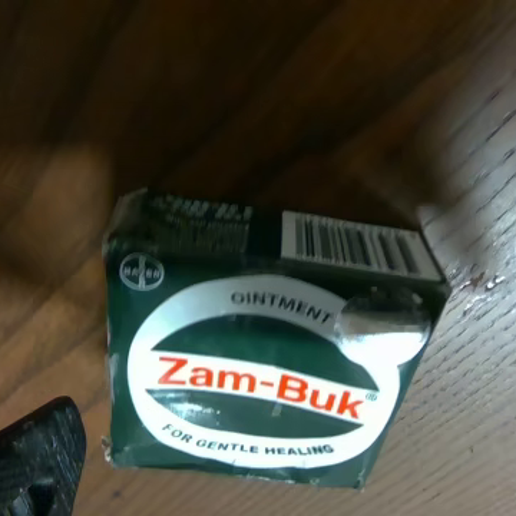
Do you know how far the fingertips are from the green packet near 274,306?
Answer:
1.1 inches
